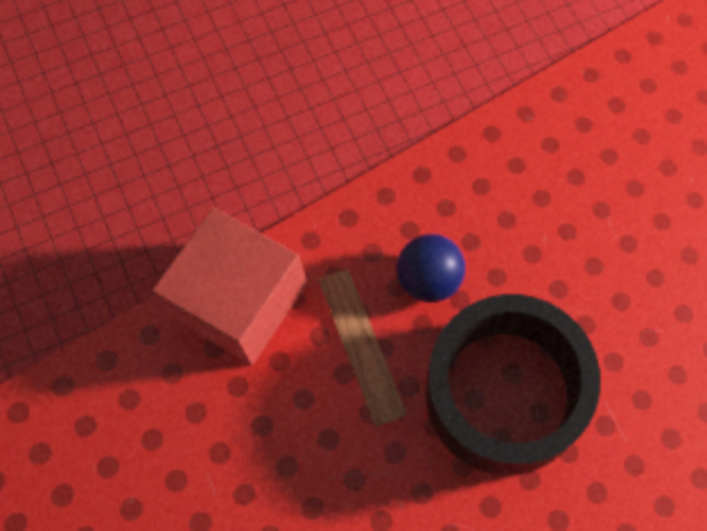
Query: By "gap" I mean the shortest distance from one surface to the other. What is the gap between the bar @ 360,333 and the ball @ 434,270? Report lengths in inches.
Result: approx. 1.1 inches
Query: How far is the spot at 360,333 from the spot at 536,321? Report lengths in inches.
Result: approx. 4.3 inches
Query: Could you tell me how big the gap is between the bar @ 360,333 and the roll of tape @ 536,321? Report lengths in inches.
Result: approx. 0.5 inches
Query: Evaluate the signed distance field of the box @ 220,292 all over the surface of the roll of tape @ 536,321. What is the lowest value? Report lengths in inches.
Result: approx. 3.7 inches
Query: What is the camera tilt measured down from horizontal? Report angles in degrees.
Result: approx. 70 deg
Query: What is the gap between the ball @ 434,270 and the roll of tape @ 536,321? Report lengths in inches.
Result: approx. 0.7 inches
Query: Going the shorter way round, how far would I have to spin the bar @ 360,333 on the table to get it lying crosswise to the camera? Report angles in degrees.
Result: approx. 69 deg
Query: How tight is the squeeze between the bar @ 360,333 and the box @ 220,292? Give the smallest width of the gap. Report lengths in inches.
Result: approx. 0.3 inches
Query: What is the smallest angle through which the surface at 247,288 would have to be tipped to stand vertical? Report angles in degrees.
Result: approx. 90 deg
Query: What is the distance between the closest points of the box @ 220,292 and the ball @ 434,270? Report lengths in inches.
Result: approx. 2.2 inches
